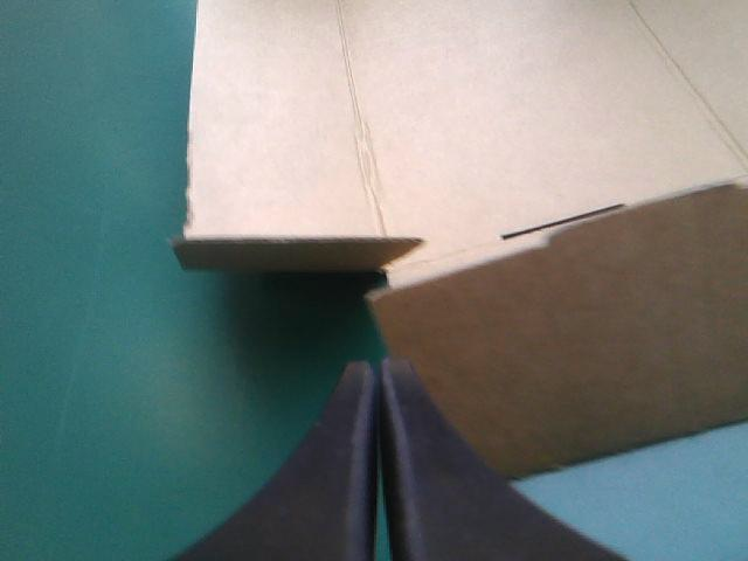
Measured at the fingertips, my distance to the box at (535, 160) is 224mm.
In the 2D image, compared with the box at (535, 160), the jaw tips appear lower.
